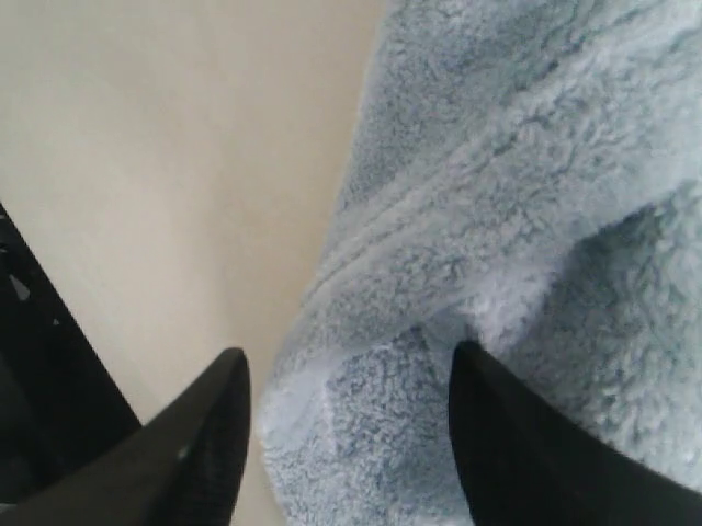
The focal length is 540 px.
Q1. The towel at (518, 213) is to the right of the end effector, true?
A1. yes

